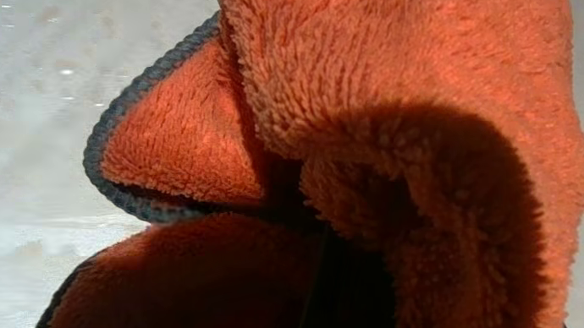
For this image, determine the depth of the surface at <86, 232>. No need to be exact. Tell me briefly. 14 cm.
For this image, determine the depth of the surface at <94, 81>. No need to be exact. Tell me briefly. 15 cm.
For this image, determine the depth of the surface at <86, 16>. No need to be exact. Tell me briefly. 16 cm.
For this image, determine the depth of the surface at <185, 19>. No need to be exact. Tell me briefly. 16 cm.
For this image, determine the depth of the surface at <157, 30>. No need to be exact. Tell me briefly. 16 cm.
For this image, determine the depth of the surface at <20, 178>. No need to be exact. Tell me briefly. 14 cm.
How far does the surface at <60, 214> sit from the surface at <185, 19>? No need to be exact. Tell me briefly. My estimate is 6 cm.
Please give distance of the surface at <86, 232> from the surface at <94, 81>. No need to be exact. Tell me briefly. About 4 cm, straight-line.
